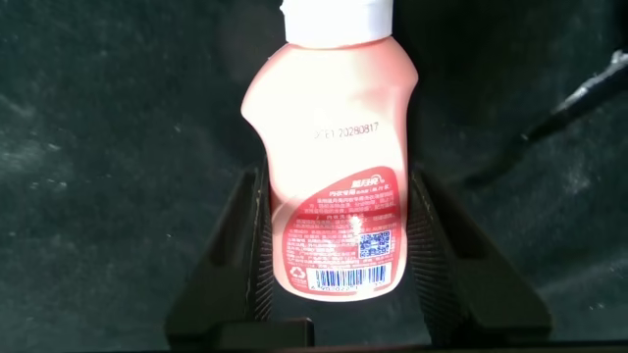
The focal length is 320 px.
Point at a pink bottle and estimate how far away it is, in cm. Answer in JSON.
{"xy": [326, 106], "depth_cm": 8.3}
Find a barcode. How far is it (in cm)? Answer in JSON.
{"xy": [326, 279], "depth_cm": 10.4}
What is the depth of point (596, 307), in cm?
17.5
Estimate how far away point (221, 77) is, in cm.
9.5
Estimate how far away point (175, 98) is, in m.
0.098
